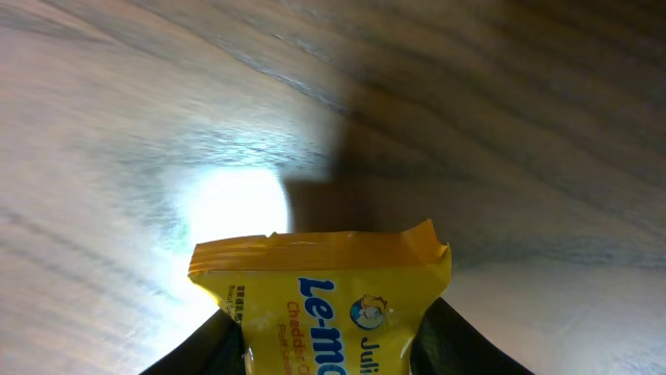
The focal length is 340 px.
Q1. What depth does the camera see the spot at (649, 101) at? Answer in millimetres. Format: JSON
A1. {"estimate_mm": 87}

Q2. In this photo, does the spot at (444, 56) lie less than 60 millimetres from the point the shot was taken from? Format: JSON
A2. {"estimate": false}

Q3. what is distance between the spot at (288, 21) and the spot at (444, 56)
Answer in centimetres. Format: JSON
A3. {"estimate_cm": 4.2}

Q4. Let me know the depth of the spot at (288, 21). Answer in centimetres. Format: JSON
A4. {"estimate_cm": 8.9}

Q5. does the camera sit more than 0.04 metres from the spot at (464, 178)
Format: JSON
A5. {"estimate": true}

